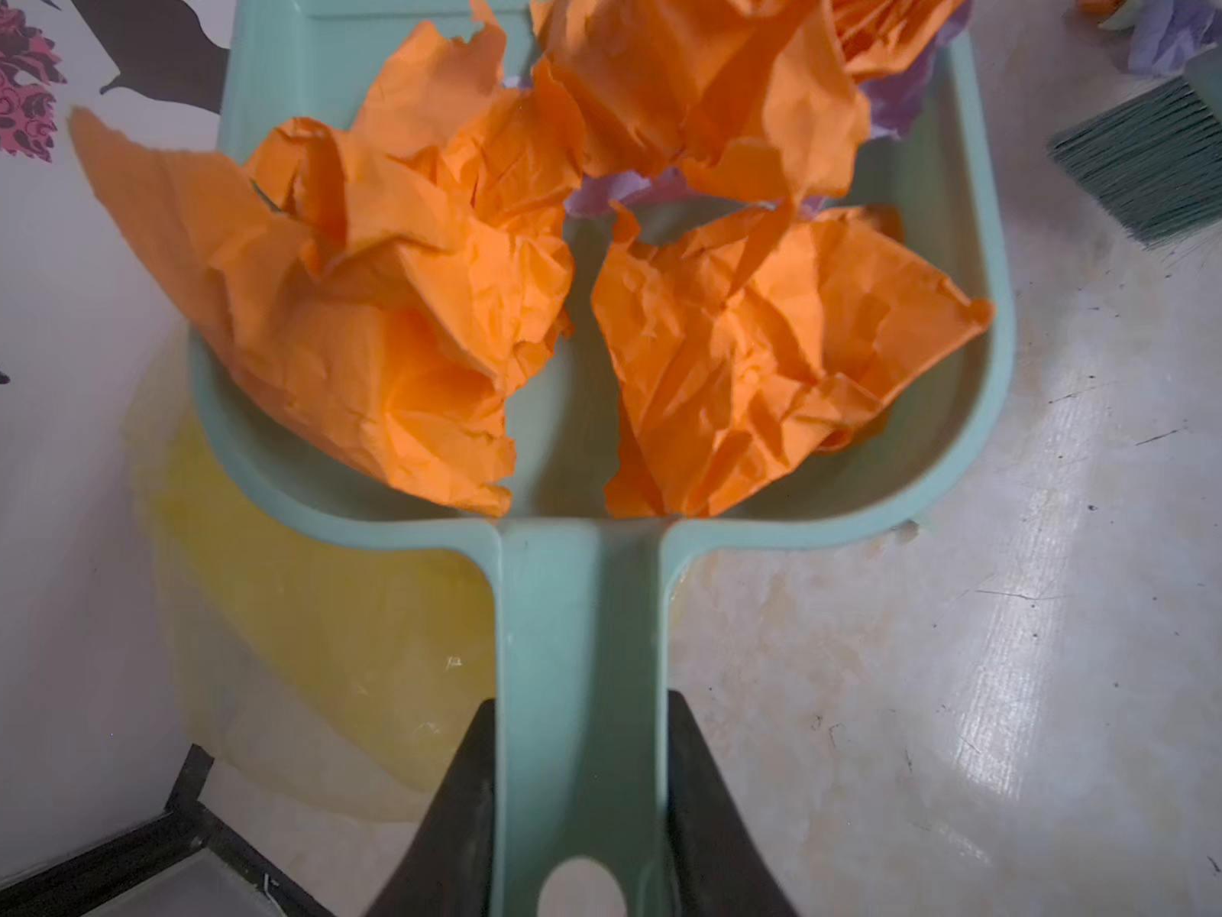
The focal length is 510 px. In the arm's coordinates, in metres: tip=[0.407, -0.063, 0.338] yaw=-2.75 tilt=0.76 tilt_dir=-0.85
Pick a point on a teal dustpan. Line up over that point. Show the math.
Teal dustpan: pixel (583, 575)
Going straight down, the gripper lands at: (566, 735)
Offset right in the image ≈ 0.008 m
Offset up in the image ≈ 0.027 m
Image right, in the arm's axes = (cos(yaw), sin(yaw)) = (cos(-2.75), sin(-2.75)) = (-0.924, -0.382)
Image up, in the arm's axes = (-sin(yaw), cos(yaw)) = (0.382, -0.924)
Move = offset right * image right + offset up * image up = 0.008 * (-0.924, -0.382) + 0.027 * (0.382, -0.924) = (0.003, -0.028) m
New position = tip + move = (0.407, -0.063) + (0.003, -0.028) = (0.410, -0.091) m
Length of the move = sqrt(0.003^2 + (-0.028)^2) = 0.028 m
Lined up before the move (within 0.02 m)? 0.028 >= 0.02, so no
